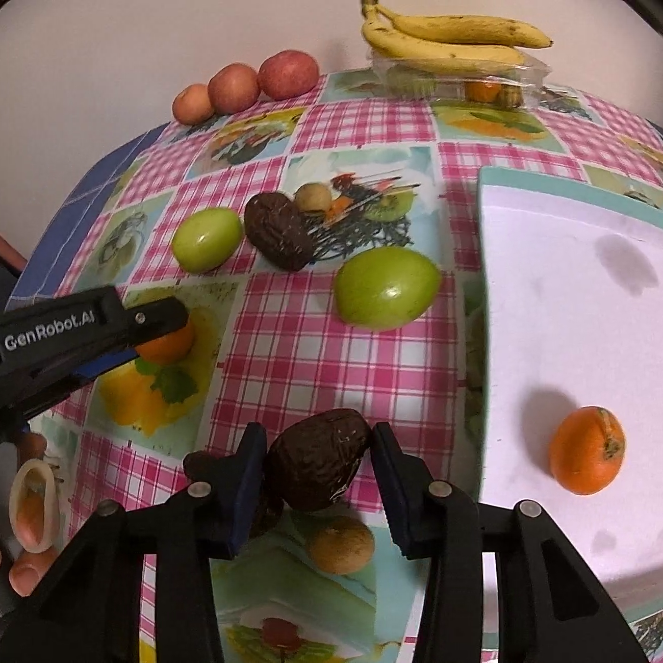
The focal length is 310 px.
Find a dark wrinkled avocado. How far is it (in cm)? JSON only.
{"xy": [312, 461], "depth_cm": 10.5}
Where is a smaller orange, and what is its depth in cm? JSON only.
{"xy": [168, 348], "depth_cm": 16.5}
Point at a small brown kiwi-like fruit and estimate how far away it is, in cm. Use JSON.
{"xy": [340, 549], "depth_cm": 10.1}
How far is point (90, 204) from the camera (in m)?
0.37
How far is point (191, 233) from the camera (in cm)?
17.8
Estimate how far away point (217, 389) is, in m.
0.17
